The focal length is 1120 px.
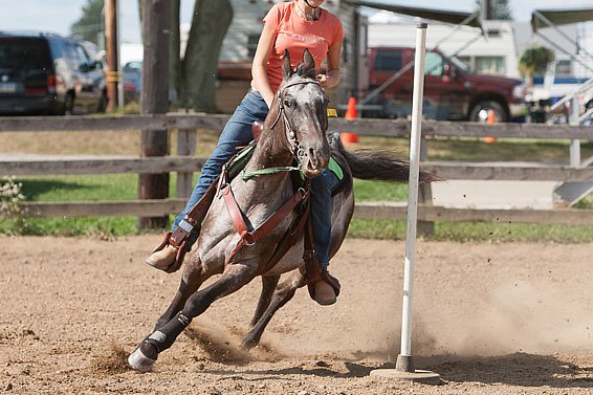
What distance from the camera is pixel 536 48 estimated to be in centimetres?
5685

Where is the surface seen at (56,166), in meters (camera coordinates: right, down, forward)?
(-2.70, -0.35, 12.61)

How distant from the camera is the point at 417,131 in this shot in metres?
6.32

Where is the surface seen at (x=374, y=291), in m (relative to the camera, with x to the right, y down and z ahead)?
(0.65, 0.79, 9.41)

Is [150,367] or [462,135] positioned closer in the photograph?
[150,367]

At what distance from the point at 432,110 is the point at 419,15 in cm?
442

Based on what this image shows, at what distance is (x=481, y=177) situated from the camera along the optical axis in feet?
41.2

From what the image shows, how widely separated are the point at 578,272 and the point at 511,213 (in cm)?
205

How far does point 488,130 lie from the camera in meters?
12.6

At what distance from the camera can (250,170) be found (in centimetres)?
636

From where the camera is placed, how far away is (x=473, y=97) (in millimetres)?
30436

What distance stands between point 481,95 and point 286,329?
76.1ft

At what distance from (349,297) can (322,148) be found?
3.70 m

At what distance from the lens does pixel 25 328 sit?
770cm

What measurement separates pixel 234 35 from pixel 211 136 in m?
9.21

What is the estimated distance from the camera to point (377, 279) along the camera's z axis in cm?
1003

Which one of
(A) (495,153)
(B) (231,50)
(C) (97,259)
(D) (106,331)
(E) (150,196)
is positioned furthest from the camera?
(B) (231,50)

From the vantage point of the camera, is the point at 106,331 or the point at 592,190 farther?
the point at 592,190

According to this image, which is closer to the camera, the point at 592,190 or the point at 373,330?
the point at 373,330

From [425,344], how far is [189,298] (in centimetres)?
191

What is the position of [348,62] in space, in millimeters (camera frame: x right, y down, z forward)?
(1411, -3678, 30455)

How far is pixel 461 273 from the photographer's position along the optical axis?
1028cm

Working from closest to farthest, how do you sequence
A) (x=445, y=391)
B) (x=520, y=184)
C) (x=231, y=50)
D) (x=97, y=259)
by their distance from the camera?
(x=445, y=391), (x=97, y=259), (x=520, y=184), (x=231, y=50)
